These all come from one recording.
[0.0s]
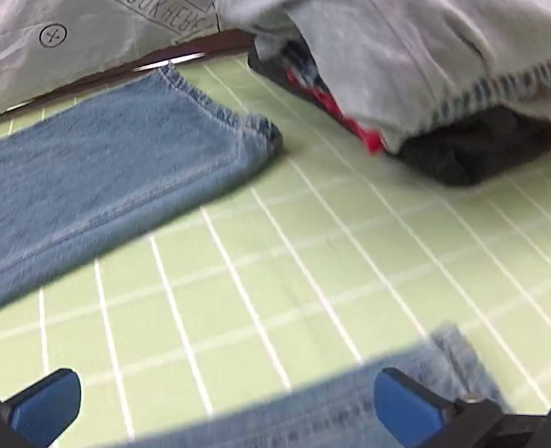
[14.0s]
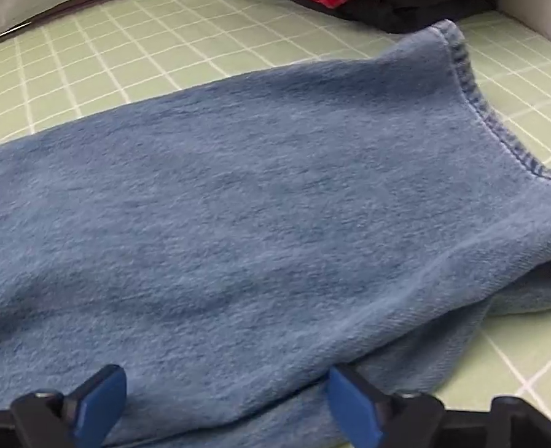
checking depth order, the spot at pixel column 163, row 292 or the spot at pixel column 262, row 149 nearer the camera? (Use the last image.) The spot at pixel column 163, row 292.
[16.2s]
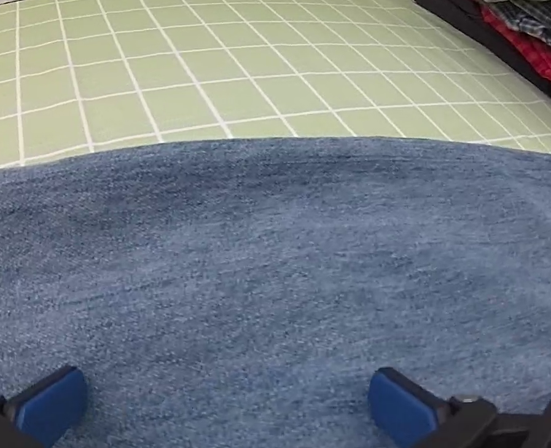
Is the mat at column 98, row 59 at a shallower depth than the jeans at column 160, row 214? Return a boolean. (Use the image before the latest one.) False
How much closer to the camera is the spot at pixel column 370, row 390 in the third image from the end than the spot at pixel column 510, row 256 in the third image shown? 0.035 metres.
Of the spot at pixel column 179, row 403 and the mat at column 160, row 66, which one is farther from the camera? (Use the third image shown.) The mat at column 160, row 66.
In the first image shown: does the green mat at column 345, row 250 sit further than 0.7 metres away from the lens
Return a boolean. False
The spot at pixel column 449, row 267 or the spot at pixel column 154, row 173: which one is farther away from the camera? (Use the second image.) The spot at pixel column 154, row 173.
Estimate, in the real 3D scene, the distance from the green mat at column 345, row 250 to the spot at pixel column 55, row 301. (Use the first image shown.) Roughly 0.176 metres.
